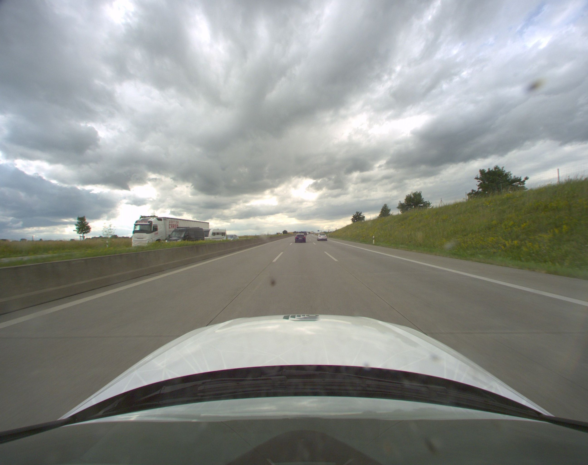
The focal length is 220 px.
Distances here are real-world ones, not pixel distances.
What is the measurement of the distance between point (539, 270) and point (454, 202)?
2617cm

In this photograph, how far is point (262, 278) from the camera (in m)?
7.54

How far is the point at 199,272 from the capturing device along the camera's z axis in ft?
29.7

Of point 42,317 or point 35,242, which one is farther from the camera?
point 35,242

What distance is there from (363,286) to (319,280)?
5.02 ft

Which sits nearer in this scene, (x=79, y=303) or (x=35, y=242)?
(x=79, y=303)

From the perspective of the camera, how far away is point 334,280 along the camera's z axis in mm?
7042

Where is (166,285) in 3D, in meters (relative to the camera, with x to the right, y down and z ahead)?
(-4.00, 1.64, 6.68)

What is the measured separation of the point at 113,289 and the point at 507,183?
39682mm

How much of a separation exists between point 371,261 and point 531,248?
29.8 feet

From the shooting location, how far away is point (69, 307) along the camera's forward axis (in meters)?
4.70

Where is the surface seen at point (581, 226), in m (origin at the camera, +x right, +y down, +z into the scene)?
(14.98, -0.24, 11.65)

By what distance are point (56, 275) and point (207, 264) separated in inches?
236

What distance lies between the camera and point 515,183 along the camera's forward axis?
95.2 ft

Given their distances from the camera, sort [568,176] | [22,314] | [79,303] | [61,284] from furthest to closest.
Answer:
[568,176]
[61,284]
[79,303]
[22,314]

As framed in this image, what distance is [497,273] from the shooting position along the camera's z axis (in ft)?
25.3

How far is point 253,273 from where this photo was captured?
852cm

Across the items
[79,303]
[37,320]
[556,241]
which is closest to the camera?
[37,320]

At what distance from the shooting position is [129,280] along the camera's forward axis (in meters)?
7.39

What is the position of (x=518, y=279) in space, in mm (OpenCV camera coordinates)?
(6740, 1463, 6720)

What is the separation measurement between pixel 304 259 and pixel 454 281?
777cm

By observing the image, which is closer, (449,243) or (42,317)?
(42,317)

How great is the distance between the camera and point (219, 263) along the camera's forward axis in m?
11.8
